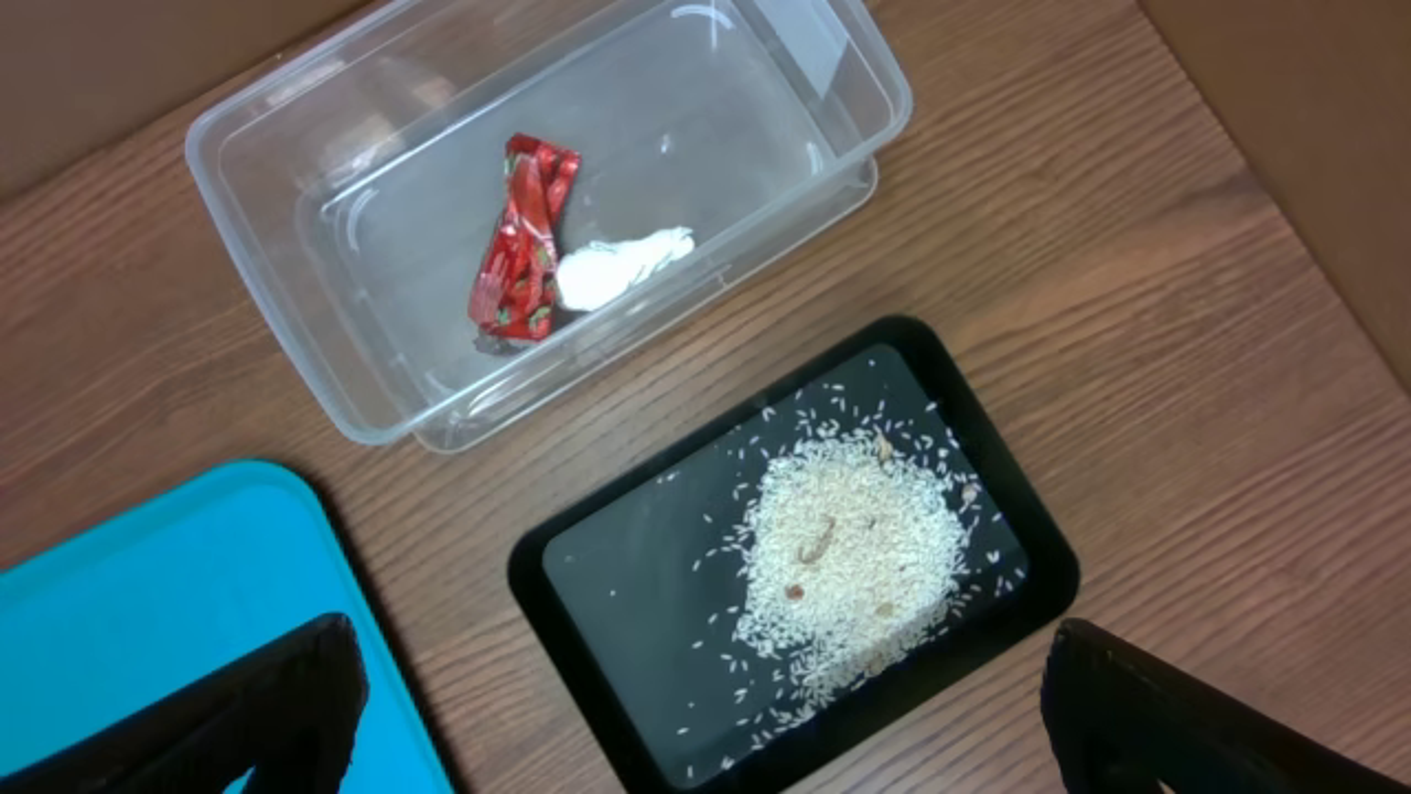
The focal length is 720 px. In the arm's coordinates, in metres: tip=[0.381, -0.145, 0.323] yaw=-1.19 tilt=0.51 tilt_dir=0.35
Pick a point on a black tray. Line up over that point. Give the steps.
Black tray: pixel (596, 576)
Where the gripper would land: (692, 497)
Offset right in the picture: about -0.056 m
Offset up in the picture: about -0.046 m
Picture right, in the arm's axes = (cos(yaw), sin(yaw)) = (cos(-1.19), sin(-1.19)) = (0.372, -0.928)
Picture up, in the arm's axes = (-sin(yaw), cos(yaw)) = (0.928, 0.372)
Move = offset right * picture right + offset up * picture up = -0.056 * (0.372, -0.928) + (-0.046) * (0.928, 0.372) = (-0.064, 0.035) m
Target = tip + move = (0.381, -0.145) + (-0.064, 0.035) = (0.317, -0.110) m
Length of the move = sqrt((-0.064)^2 + 0.035^2) = 0.073 m
Lined up before moving (within 0.02 m)? 0.073 >= 0.02, so no
